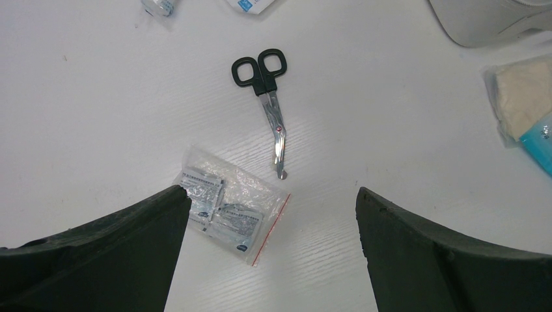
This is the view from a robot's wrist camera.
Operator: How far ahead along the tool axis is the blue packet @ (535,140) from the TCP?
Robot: Approximately 127 mm.
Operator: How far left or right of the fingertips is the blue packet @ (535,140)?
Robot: Right 278 mm.
